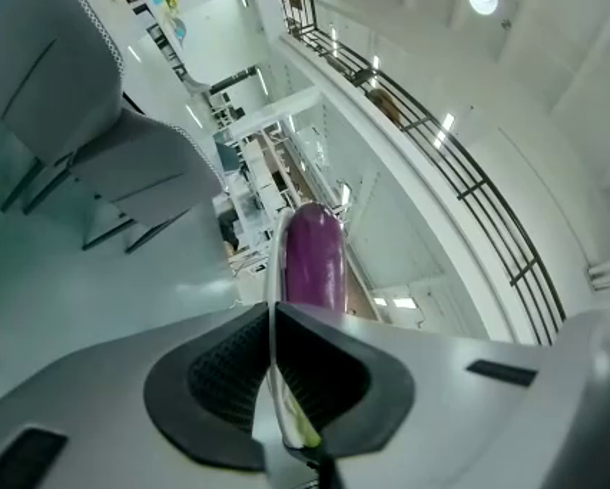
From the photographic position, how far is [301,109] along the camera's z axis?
3.39 metres

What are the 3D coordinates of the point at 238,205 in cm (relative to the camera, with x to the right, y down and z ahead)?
(-93.8, -53.3, 293.1)

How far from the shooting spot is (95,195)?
2.909ft

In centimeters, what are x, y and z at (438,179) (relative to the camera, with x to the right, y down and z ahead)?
(176.4, -76.3, 258.2)

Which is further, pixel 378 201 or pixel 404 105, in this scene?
pixel 378 201

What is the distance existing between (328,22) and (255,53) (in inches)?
128.81

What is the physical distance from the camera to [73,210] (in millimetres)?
731

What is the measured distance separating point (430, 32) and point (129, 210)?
6.64 metres

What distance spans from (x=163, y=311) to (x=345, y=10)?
27.703ft

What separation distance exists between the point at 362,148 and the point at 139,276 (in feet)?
10.78

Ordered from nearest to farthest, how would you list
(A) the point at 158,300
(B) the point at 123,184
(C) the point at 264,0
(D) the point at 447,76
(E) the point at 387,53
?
(B) the point at 123,184 → (A) the point at 158,300 → (C) the point at 264,0 → (D) the point at 447,76 → (E) the point at 387,53

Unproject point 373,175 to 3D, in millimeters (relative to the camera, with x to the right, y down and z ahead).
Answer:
(1253, -1199, 3761)

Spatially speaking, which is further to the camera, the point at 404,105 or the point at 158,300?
the point at 404,105

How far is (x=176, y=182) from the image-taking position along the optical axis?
56.3cm

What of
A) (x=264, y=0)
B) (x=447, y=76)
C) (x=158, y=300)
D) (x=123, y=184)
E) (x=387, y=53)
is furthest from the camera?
(x=387, y=53)

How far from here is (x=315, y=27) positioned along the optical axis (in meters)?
3.91

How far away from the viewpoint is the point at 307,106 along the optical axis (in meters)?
3.38

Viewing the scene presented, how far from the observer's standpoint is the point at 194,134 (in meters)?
0.81

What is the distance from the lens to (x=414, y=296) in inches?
176.33

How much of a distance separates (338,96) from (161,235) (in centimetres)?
340.9

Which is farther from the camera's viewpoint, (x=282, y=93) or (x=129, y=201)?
(x=282, y=93)

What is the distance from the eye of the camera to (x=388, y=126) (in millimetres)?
2807

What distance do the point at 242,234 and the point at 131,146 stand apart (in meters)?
2.82
